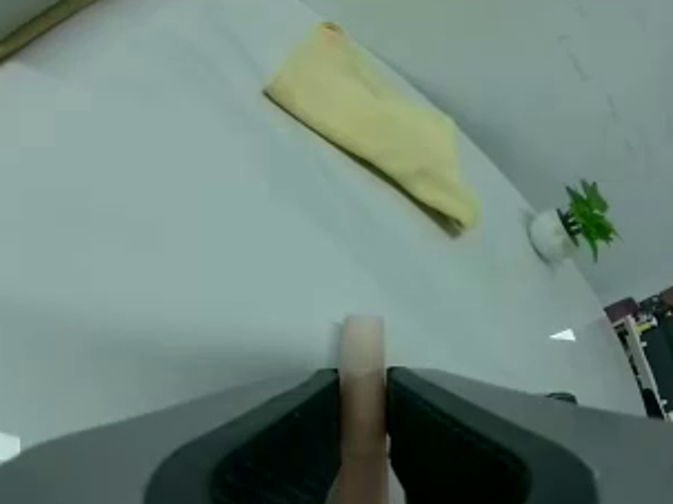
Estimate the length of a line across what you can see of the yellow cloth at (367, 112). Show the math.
Actual span ≈ 16.7 cm
Edges: (294, 54), (476, 200)
Span in the image = √((476 − 294)² + (200 − 54)²) = 233 px
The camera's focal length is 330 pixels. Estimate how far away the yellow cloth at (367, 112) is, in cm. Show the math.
Distance from the camera = focal length × actual span / span in the image = 330 × 16.7 / 233 = 23.7 cm
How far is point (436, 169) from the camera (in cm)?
22.9
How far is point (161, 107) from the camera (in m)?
0.127
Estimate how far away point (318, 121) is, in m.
0.193
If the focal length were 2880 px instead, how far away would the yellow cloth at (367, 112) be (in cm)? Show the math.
Distance from the camera = focal length × actual span / span in the image = 2880 × 16.7 / 233 = 206.4 cm
